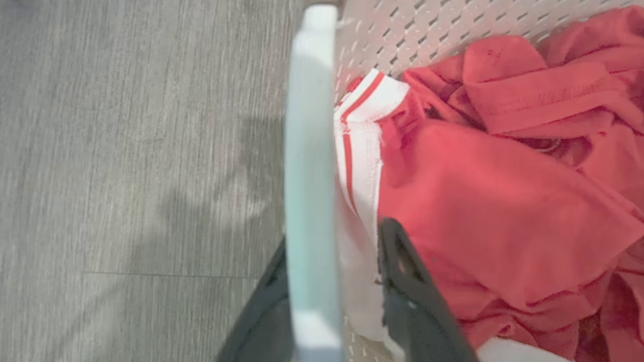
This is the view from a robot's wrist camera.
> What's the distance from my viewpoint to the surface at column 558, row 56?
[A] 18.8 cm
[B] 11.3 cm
[A]
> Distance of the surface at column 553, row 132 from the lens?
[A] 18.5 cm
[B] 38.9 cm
[A]
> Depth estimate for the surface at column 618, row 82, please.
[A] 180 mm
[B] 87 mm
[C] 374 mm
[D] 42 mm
[A]
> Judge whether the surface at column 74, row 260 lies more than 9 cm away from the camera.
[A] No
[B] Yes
[B]
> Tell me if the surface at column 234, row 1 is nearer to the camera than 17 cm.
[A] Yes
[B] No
[B]
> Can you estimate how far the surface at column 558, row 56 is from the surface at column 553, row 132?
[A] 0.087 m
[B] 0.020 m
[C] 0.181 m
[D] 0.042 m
[D]
